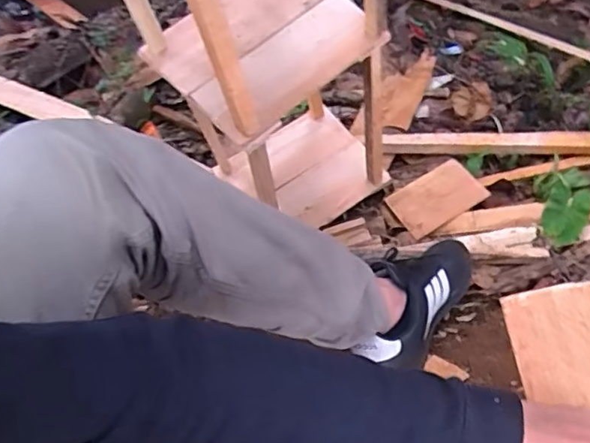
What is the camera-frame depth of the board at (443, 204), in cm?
99.5
